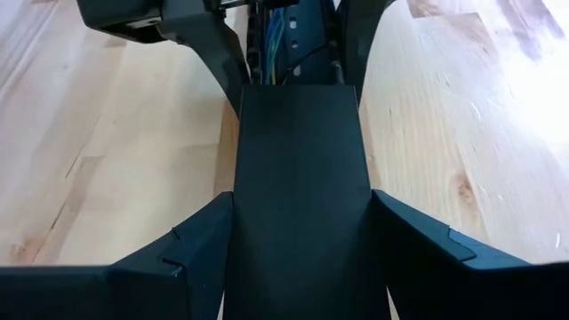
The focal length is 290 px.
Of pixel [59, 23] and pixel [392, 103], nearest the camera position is pixel [392, 103].
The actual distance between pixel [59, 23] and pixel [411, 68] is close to 300 mm.
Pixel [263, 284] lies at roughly 82 mm from the camera.
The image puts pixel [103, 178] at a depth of 174 mm.
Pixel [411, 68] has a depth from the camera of 181 mm.
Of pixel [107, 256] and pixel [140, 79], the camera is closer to pixel [107, 256].
